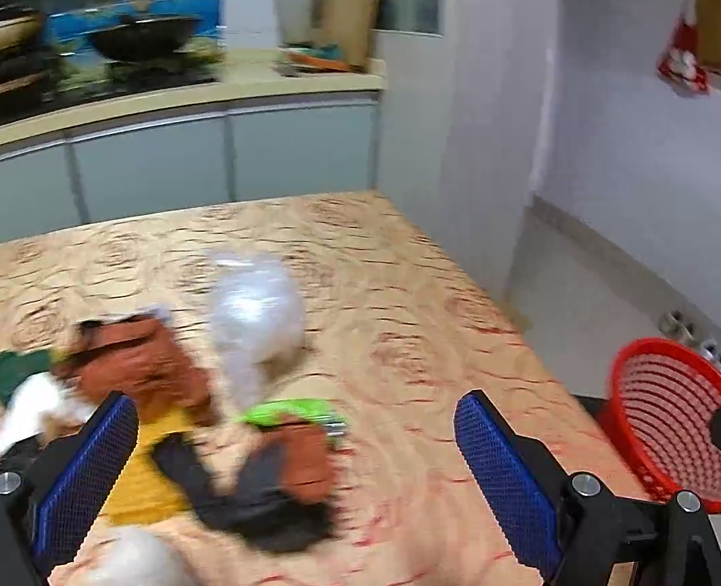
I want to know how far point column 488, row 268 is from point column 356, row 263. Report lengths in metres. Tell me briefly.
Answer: Best guess: 0.777 m.
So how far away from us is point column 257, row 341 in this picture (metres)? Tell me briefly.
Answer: Approximately 0.254 m.
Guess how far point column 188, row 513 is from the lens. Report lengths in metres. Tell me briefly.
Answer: 0.200 m, roughly.
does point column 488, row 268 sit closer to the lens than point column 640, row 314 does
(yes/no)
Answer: yes
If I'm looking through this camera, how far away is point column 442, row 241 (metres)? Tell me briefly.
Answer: Approximately 0.985 m.
